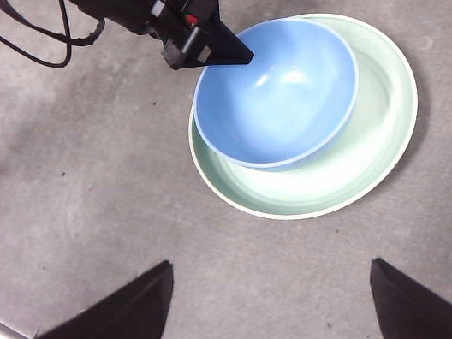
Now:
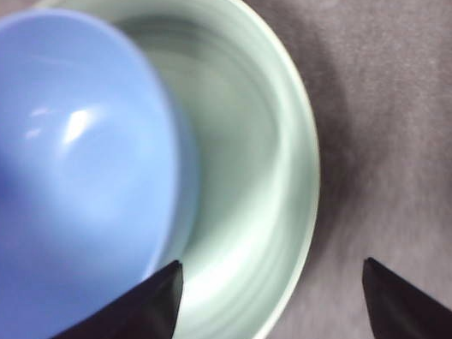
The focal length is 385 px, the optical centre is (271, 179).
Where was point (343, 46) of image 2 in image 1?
[430, 69]
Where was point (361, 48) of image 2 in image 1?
[440, 70]
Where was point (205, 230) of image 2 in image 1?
[338, 148]
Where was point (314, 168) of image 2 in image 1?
[413, 112]
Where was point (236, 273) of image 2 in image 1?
[354, 169]
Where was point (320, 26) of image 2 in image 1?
[418, 58]
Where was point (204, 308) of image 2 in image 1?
[330, 188]
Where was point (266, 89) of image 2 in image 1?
[387, 80]
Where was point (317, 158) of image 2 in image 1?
[415, 107]
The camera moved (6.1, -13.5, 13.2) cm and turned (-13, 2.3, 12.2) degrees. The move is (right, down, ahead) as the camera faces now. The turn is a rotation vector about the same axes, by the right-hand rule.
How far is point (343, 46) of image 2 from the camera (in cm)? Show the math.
In image 1: (430, 69)
Lens distortion: small
With the camera's turn undone = (430, 69) rotated by (13, -2.3, -12.2) degrees = (389, -65)
Disparity in y = -65 - 46 = -111 px
Pixels from centre = -65 - 179 = -244 px
Depth = (focal length * move down - pixels from centre * move ahead) / disparity = (385 * (-13.5) - (-244) * 13.2) / (-111) = (-5197.5 - (-3220.8)) / (-111) = -1976.7 / (-111) = 17.8 cm
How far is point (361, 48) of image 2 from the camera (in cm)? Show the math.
In image 1: (440, 70)
Lens distortion: small
With the camera's turn undone = (440, 70) rotated by (13, -2.3, -12.2) degrees = (400, -66)
Disparity in y = -66 - 48 = -114 px
Pixels from centre = -66 - 179 = -245 px
Depth = (focal length * move down - pixels from centre * move ahead) / disparity = (385 * (-13.5) - (-245) * 13.2) / (-114) = (-5197.5 - (-3234)) / (-114) = -1963.5 / (-114) = 17.2 cm
